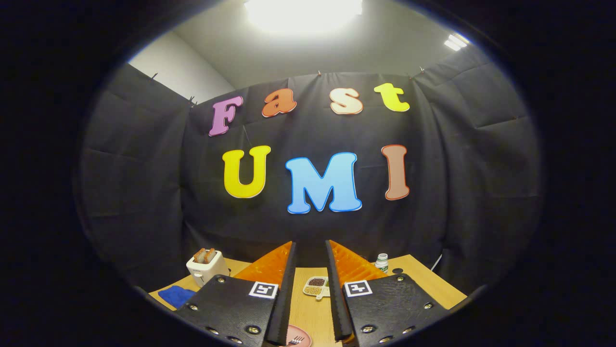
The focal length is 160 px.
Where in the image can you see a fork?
(297, 340)

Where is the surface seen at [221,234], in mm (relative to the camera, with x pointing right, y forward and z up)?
(-515, 745, -357)

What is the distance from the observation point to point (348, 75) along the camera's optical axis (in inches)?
29.72

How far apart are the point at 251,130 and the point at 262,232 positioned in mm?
612

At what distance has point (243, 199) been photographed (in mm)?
747

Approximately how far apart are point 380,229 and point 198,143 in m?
1.197

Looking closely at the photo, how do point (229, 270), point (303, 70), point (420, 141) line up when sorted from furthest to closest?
1. point (303, 70)
2. point (420, 141)
3. point (229, 270)

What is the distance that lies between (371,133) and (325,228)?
57.0cm

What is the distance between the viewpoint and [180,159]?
807 mm

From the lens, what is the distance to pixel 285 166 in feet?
2.424

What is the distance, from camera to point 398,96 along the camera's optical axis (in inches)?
27.65

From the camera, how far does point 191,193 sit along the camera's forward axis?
0.776m

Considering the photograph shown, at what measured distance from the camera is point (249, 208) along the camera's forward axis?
29.16 inches

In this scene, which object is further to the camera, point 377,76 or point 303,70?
point 303,70

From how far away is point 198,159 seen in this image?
79.1 cm

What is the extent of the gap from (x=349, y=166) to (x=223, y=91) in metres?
2.211

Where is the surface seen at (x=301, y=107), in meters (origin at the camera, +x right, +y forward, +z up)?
(-0.053, 0.756, 0.437)
